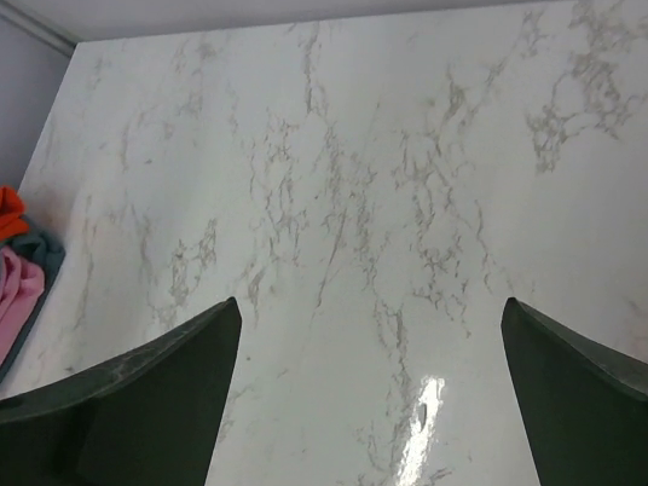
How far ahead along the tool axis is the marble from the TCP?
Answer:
21.5 cm
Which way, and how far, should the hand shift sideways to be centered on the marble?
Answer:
0.7 cm to the right
